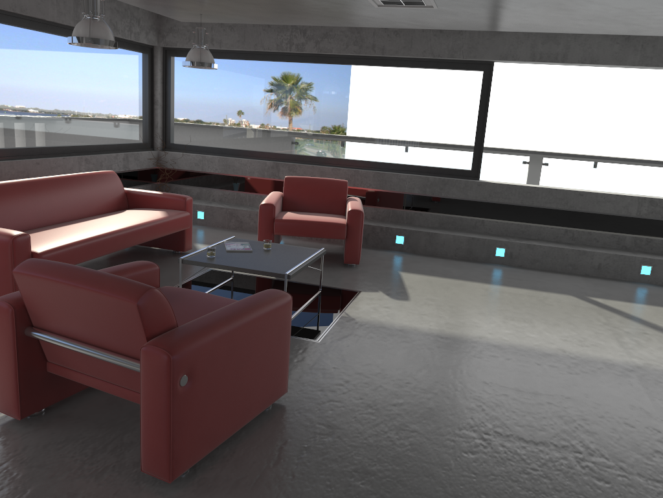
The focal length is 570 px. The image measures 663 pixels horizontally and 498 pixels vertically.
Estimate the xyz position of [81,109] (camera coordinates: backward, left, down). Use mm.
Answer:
(-7139, 3112, -1727)

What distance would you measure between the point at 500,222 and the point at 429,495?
5.34 m

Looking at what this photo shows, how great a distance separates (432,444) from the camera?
9.99ft

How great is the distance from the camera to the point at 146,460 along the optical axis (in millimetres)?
2547

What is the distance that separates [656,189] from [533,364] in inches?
251

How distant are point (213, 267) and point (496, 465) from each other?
2695 mm

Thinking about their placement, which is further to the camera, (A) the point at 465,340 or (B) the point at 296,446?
(A) the point at 465,340

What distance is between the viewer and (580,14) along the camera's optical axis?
4.90 m

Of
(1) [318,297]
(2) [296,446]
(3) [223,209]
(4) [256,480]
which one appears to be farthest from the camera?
(3) [223,209]

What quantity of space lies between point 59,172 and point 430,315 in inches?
182

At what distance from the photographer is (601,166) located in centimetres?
923

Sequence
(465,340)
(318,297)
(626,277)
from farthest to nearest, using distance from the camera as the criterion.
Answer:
(626,277)
(318,297)
(465,340)

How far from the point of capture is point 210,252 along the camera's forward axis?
4847 millimetres

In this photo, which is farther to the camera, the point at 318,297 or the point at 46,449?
the point at 318,297

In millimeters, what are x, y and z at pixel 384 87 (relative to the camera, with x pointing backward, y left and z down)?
(-7708, -717, -2169)

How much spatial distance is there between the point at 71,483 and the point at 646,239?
681 cm

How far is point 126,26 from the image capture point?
754 centimetres

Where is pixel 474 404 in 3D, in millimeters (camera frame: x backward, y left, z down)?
(-3510, -873, 952)

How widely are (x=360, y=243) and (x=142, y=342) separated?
414 cm

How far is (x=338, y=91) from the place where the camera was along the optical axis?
789cm

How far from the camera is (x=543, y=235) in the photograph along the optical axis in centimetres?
734

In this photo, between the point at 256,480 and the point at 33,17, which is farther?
the point at 33,17

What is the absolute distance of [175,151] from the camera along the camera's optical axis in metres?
8.67
